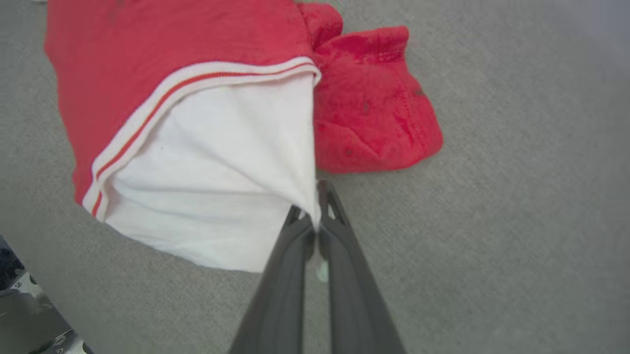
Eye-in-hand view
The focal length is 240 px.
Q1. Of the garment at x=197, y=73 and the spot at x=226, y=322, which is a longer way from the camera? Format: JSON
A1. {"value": "spot at x=226, y=322"}

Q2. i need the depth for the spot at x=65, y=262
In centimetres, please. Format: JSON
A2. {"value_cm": 16.2}

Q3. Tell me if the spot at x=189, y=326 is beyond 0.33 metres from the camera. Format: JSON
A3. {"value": false}

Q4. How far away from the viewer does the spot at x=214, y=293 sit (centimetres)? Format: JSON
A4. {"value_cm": 15.7}

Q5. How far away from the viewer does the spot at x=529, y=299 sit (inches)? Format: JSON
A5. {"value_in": 6.4}

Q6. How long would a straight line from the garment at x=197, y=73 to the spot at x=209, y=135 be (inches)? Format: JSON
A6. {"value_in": 1.3}

